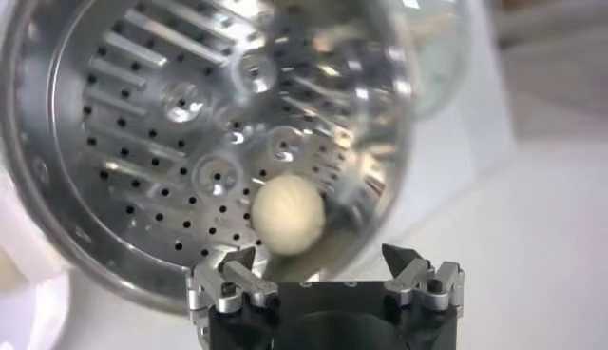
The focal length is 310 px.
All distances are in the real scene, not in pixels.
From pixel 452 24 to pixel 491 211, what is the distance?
0.33 m

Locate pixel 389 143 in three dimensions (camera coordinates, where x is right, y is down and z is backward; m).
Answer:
(0.076, -0.035, -0.290)

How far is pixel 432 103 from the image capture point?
0.52 metres

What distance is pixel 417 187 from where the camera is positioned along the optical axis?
54.2cm

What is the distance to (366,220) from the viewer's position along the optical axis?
0.938 feet

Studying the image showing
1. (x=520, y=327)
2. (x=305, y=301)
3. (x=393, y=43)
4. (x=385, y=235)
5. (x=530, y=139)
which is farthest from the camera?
(x=530, y=139)

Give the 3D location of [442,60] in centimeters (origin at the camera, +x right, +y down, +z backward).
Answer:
(22.2, -19.7, -51.0)

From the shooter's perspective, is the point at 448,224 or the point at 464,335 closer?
the point at 464,335

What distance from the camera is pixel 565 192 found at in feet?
1.80

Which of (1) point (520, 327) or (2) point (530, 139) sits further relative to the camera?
(2) point (530, 139)

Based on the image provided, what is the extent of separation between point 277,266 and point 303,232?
0.04 metres

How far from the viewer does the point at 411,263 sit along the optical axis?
17.9 centimetres

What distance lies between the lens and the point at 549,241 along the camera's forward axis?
0.47m

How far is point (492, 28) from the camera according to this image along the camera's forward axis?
535mm

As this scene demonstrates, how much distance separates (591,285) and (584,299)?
25mm

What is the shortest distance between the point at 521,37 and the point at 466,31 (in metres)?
0.14

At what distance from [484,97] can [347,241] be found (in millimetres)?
445

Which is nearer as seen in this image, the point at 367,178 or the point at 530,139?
the point at 367,178

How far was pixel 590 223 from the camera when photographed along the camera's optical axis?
18.44 inches

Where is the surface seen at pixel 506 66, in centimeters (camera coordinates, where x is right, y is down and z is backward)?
(36.8, -21.0, -56.9)

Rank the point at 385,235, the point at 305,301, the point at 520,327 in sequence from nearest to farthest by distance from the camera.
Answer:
the point at 305,301
the point at 520,327
the point at 385,235

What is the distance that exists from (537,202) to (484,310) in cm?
26.9

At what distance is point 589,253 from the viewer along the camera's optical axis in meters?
0.42
